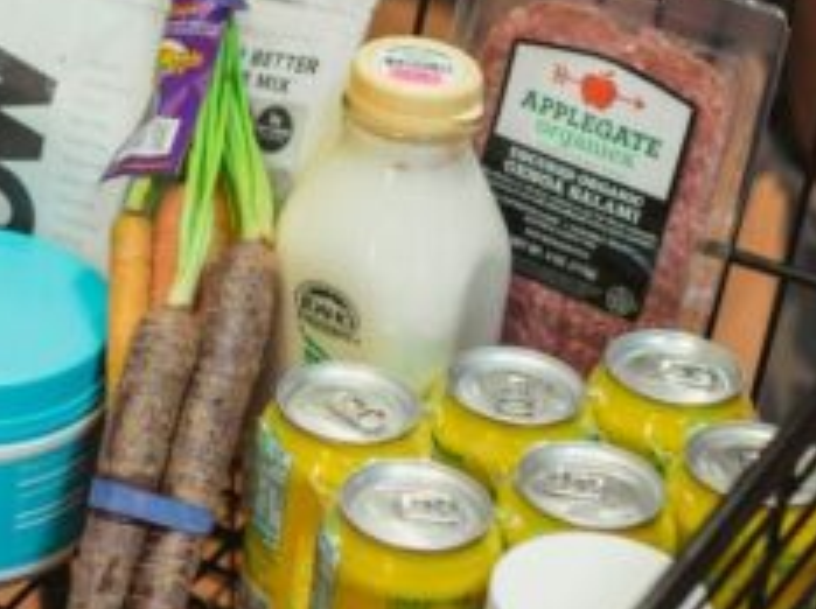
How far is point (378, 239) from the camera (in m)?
1.099
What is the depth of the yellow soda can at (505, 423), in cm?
105.1
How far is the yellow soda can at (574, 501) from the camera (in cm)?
99.0
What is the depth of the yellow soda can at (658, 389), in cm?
107.6
